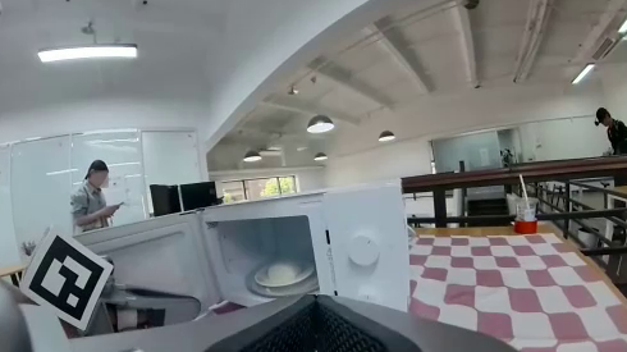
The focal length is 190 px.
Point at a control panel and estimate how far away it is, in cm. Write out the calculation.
Position in the image: (362, 243)
Edge pixels: (333, 254), (407, 245)
Apparent span = sqrt((407 - 333)^2 + (254 - 245)^2) = 75 px
Physical span: about 9.2 cm
Distance from the camera = focal length * physical span / apparent span = 190 * 9.2 / 75 = 23.3 cm
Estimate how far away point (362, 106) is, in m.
4.701
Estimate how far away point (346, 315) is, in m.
0.083
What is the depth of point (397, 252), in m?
0.207
